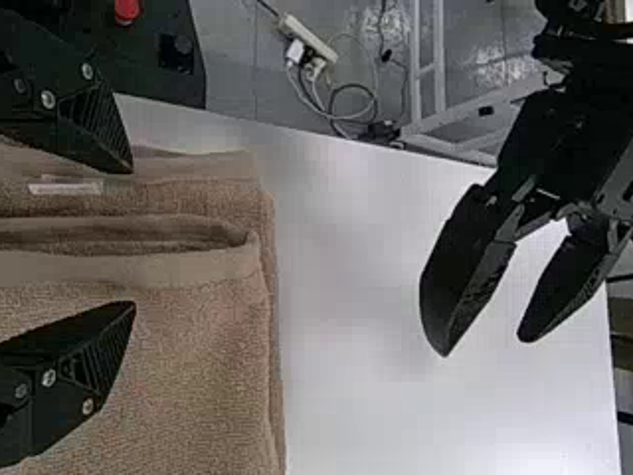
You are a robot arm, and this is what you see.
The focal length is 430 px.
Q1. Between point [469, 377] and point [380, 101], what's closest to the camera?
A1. Point [469, 377] is closer to the camera.

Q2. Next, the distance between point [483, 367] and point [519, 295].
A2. Somewhere around 9 cm.

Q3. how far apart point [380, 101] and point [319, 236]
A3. roughly 126 cm

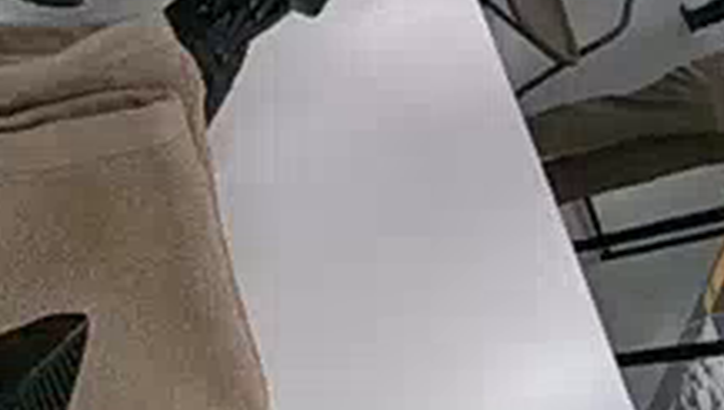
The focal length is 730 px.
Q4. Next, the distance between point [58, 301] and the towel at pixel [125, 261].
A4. Somewhere around 4 cm.

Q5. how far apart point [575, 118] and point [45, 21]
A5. roughly 208 cm

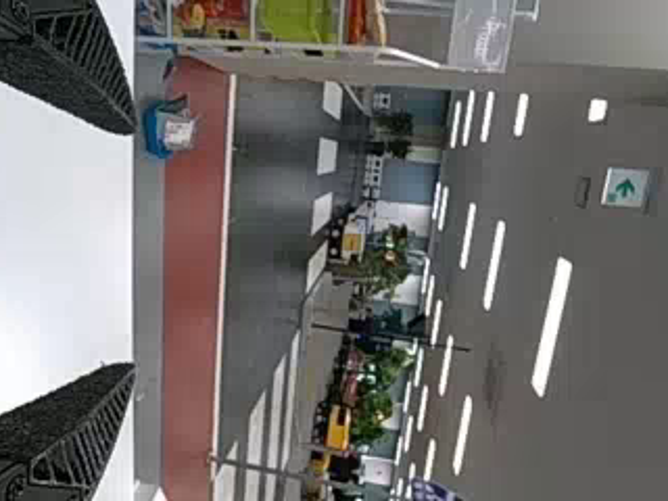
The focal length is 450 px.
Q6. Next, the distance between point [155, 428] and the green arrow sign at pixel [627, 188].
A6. Somewhere around 333 cm.

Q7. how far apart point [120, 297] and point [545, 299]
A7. roughly 462 cm

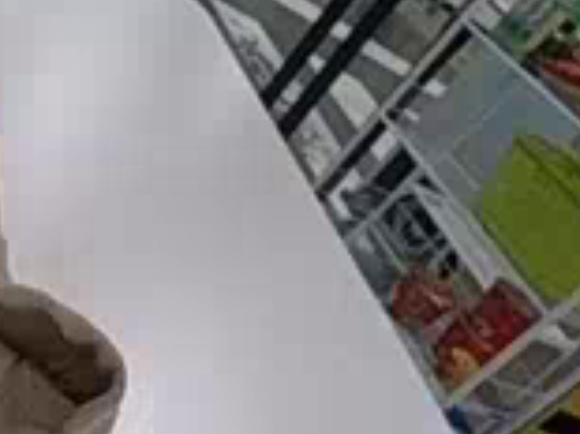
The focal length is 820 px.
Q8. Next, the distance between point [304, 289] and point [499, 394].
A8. Somewhere around 127 cm.

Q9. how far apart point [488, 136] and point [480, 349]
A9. roughly 67 cm

